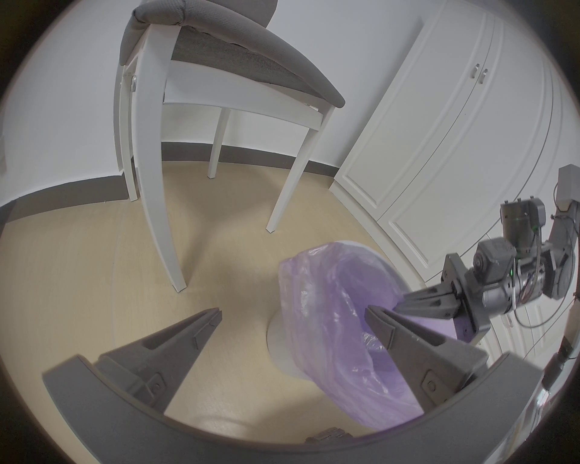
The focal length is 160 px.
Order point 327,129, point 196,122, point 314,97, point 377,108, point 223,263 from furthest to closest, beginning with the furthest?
point 327,129 > point 377,108 > point 196,122 > point 223,263 > point 314,97

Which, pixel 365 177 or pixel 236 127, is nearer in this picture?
pixel 236 127

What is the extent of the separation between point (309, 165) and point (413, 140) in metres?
0.679

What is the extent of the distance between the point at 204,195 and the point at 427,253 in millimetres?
990

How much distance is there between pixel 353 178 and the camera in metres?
0.862

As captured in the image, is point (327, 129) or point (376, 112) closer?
point (376, 112)

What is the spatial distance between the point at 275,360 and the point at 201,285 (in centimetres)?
23.9

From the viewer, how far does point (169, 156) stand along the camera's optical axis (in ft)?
1.882

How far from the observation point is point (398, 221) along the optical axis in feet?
2.243

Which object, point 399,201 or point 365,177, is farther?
point 365,177

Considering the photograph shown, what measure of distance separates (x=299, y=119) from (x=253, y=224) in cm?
37.3

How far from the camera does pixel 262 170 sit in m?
0.849

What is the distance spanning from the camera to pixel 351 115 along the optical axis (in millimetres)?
864

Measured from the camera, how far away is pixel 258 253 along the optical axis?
18.29 inches

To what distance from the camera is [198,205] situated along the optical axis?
0.494 m

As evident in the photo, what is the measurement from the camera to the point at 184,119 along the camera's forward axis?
0.499m

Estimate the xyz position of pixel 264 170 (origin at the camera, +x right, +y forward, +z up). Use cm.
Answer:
(-14.0, 85.8, 35.6)

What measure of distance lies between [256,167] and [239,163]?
9.9cm

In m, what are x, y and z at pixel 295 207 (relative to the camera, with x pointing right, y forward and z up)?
(0.031, 0.720, 0.119)

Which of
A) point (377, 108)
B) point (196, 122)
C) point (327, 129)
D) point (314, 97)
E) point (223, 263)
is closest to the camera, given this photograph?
point (314, 97)

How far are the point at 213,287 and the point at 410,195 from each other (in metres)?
0.861

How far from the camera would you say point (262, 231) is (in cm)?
53.4

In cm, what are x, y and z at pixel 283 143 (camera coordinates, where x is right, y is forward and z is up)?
(-3.5, 84.2, 52.6)
